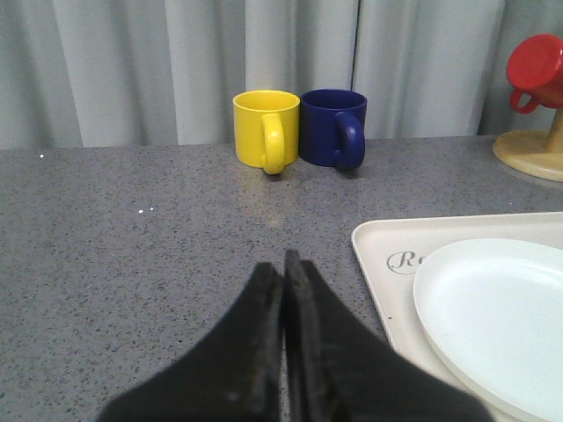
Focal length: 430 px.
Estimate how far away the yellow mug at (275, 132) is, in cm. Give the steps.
Physical span ≈ 8.3 cm
Edge pixels: (235, 132), (297, 132)
Span in the image = 297 - 235 = 62 px
Distance = focal length * physical span / span in the image = 430 * 8.3 / 62 = 57.6 cm
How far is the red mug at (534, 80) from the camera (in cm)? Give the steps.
Physical span ≈ 8.8 cm
Edge pixels: (534, 35), (534, 108)
Span in the image = 108 - 35 = 73 px
Distance = focal length * physical span / span in the image = 430 * 8.8 / 73 = 51.8 cm
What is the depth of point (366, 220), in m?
0.467
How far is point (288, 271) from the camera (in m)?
0.114
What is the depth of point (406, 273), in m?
0.388
